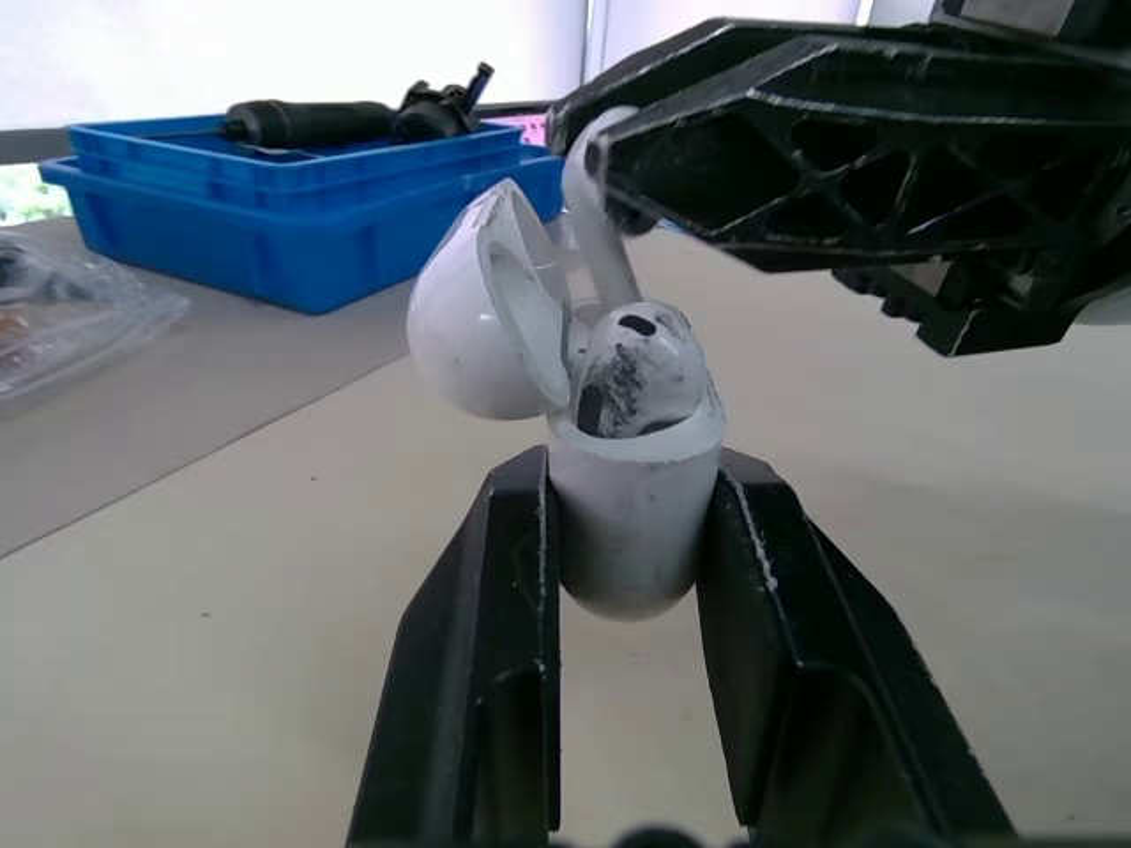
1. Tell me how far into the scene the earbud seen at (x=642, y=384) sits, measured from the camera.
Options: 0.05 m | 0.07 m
0.07 m
